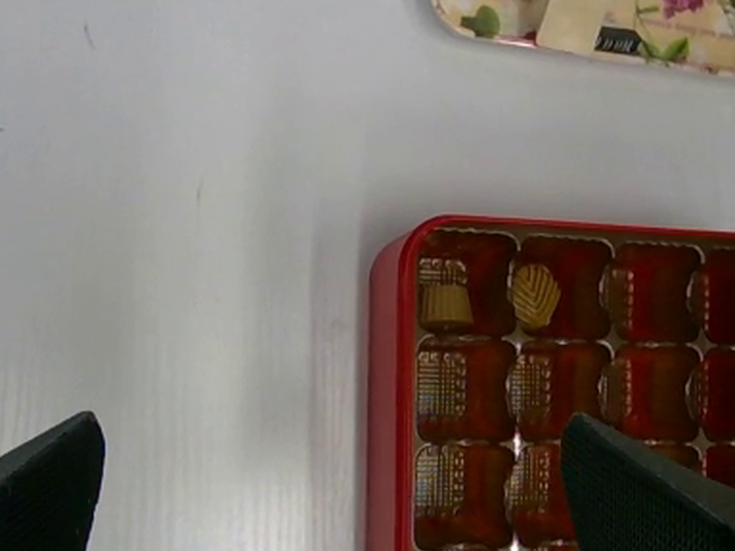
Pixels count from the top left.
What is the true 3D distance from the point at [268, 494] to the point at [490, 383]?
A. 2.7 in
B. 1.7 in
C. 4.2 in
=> C. 4.2 in
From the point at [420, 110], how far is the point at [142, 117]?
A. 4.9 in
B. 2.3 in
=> A. 4.9 in
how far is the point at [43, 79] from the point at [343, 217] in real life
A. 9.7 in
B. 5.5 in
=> B. 5.5 in
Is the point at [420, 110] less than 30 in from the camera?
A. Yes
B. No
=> A. Yes
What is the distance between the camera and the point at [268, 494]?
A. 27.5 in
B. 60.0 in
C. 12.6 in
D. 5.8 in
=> C. 12.6 in
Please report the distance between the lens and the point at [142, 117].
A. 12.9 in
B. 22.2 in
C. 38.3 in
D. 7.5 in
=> A. 12.9 in
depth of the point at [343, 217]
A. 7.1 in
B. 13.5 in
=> B. 13.5 in
